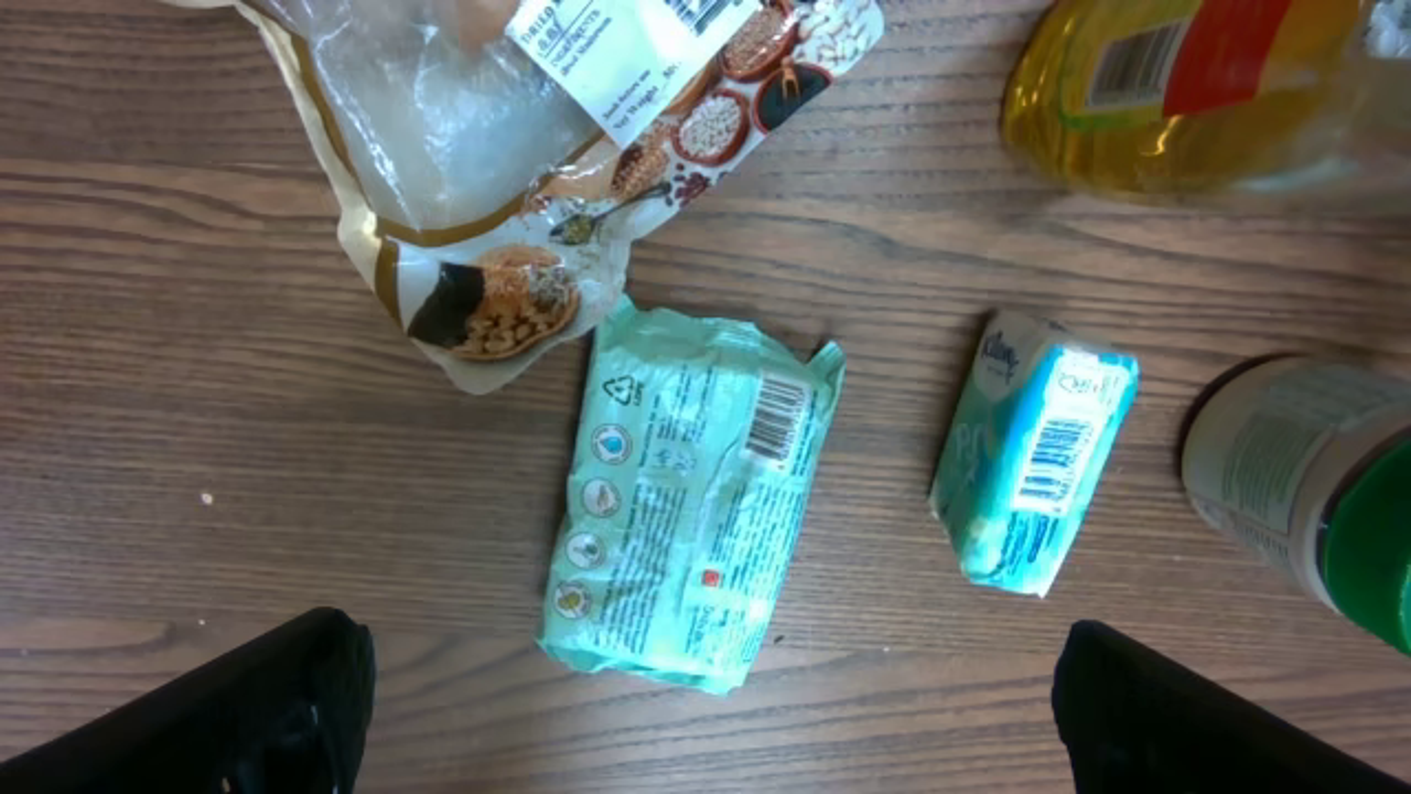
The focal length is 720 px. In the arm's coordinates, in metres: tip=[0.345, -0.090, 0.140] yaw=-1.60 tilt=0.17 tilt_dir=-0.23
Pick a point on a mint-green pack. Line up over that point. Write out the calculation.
Mint-green pack: pixel (708, 409)
Where the gripper would land: (692, 391)
Gap right in the picture ≈ 0.004 m
Gap up in the picture ≈ -0.006 m
Picture right, in the arm's axes = (cos(yaw), sin(yaw)) = (cos(-1.60), sin(-1.60)) = (-0.029, -1.000)
Picture up, in the arm's axes = (-sin(yaw), cos(yaw)) = (1.000, -0.029)
Move = gap right × picture right + gap up × picture up = 0.004 × (-0.029, -1.000) + (-0.006) × (1.000, -0.029) = (-0.006, -0.004) m
New position = tip + move = (0.345, -0.090) + (-0.006, -0.004) = (0.339, -0.094) m
Length of the move = √((-0.006)² + (-0.004)²) = 0.007 m
Lined up before moving (within 0.02 m)? 0.007 < 0.02, so yes
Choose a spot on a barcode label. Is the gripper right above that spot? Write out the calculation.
Barcode label: pixel (785, 398)
Where the gripper would land: (692, 391)
Gap right in the picture ≈ 0.028 m
Gap up in the picture ≈ -0.002 m
Picture right, in the arm's axes = (cos(yaw), sin(yaw)) = (cos(-1.60), sin(-1.60)) = (-0.029, -1.000)
Picture up, in the arm's axes = (-sin(yaw), cos(yaw)) = (1.000, -0.029)
Move = gap right × picture right + gap up × picture up = 0.028 × (-0.029, -1.000) + (-0.002) × (1.000, -0.029) = (-0.003, -0.028) m
New position = tip + move = (0.345, -0.090) + (-0.003, -0.028) = (0.342, -0.118) m
Length of the move = √((-0.003)² + (-0.028)²) = 0.028 m
Lined up (within 0.02 m)? 0.028 ≥ 0.02, so no
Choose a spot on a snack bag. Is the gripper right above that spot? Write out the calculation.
Snack bag: pixel (525, 124)
Where the gripper would land: (692, 391)
Gap right in the picture ≈ -0.042 m
Gap up in the picture ≈ 0.074 m
Picture right, in the arm's axes = (cos(yaw), sin(yaw)) = (cos(-1.60), sin(-1.60)) = (-0.029, -1.000)
Picture up, in the arm's axes = (-sin(yaw), cos(yaw)) = (1.000, -0.029)
Move = gap right × picture right + gap up × picture up = -0.042 × (-0.029, -1.000) + 0.074 × (1.000, -0.029) = (0.075, 0.040) m
New position = tip + move = (0.345, -0.090) + (0.075, 0.040) = (0.420, -0.050) m
Length of the move = √(0.075² + 0.040²) = 0.085 m
Lined up (within 0.02 m)? 0.085 ≥ 0.02, so no
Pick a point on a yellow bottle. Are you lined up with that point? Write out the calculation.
Yellow bottle: pixel (1202, 100)
Where the gripper would land: (692, 391)
Gap right in the picture ≈ 0.094 m
Gap up in the picture ≈ 0.076 m
Picture right, in the arm's axes = (cos(yaw), sin(yaw)) = (cos(-1.60), sin(-1.60)) = (-0.029, -1.000)
Picture up, in the arm's axes = (-sin(yaw), cos(yaw)) = (1.000, -0.029)
Move = gap right × picture right + gap up × picture up = 0.094 × (-0.029, -1.000) + 0.076 × (1.000, -0.029) = (0.073, -0.096) m
New position = tip + move = (0.345, -0.090) + (0.073, -0.096) = (0.418, -0.186) m
Length of the move = √(0.073² + (-0.096)²) = 0.121 m
Lined up (within 0.02 m)? 0.121 ≥ 0.02, so no
